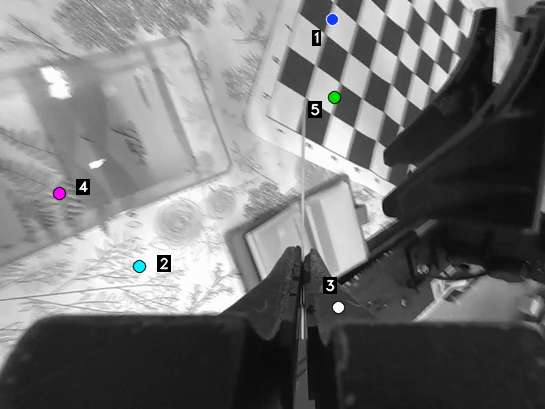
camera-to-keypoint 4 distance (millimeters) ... 269
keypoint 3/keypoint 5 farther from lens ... keypoint 5
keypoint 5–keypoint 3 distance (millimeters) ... 346
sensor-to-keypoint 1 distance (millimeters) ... 386
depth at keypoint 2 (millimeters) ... 301
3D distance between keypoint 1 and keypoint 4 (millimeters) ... 308
